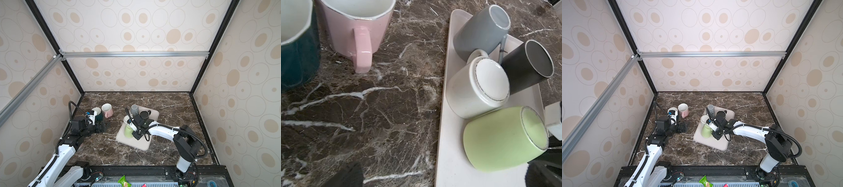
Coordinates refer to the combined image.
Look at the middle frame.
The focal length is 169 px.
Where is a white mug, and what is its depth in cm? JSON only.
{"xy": [476, 89], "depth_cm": 24.5}
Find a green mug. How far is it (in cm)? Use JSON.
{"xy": [502, 138], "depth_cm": 23.2}
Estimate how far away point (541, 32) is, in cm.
59.9
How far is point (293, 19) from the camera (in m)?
0.177
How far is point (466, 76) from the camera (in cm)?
25.7
